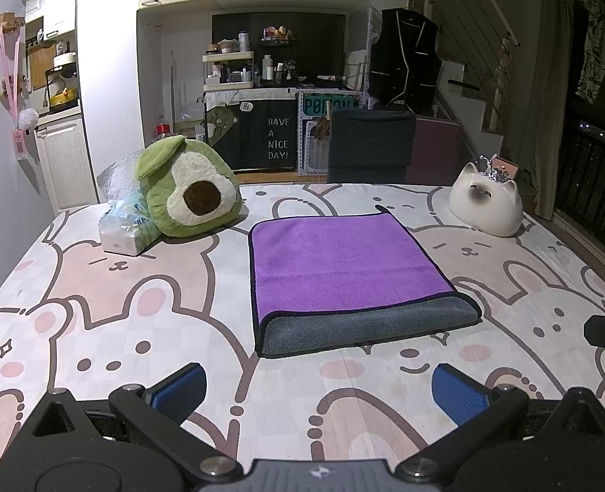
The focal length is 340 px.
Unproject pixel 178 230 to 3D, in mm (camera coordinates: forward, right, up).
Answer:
(565, -214, 30)

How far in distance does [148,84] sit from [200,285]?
6.966 feet

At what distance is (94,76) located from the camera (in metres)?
1.723

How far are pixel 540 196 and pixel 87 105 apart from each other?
3.679m

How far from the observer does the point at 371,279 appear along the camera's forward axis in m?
0.492

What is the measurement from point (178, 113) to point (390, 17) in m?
1.650

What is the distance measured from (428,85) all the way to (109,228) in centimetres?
214.0

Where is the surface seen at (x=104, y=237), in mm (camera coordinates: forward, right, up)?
(539, -353, 25)

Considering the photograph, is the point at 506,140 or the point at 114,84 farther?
the point at 506,140

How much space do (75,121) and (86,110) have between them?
12.3 cm

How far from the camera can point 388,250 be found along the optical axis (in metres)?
0.566

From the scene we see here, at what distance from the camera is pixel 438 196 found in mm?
796

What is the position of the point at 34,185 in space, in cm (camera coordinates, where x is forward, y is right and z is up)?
(95.0, -97.0, 25.3)

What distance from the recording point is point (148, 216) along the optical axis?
0.554 m

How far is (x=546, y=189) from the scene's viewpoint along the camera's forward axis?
2.512 meters

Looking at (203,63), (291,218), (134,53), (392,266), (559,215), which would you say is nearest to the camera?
(392,266)

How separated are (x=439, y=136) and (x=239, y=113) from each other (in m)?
1.299

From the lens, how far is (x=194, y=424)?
29.0 cm

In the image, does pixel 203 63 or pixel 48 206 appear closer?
pixel 48 206

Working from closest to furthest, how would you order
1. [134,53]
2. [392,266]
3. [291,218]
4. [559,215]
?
[392,266] → [291,218] → [134,53] → [559,215]

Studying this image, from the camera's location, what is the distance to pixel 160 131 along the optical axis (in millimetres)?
2187

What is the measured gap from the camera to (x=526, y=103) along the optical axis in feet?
8.095

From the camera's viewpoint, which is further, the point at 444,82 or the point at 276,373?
the point at 444,82
